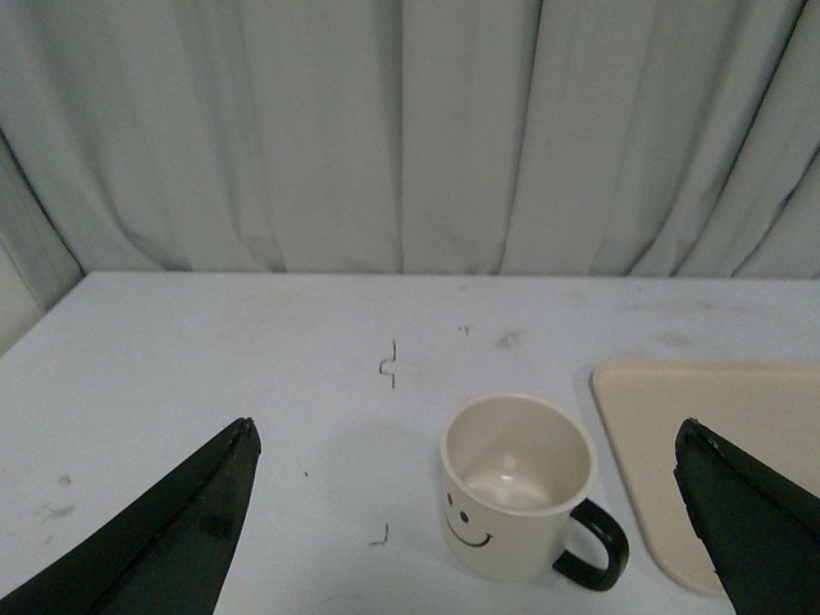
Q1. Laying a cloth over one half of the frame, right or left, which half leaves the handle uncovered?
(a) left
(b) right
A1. (a)

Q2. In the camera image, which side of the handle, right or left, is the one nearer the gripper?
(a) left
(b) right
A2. (a)

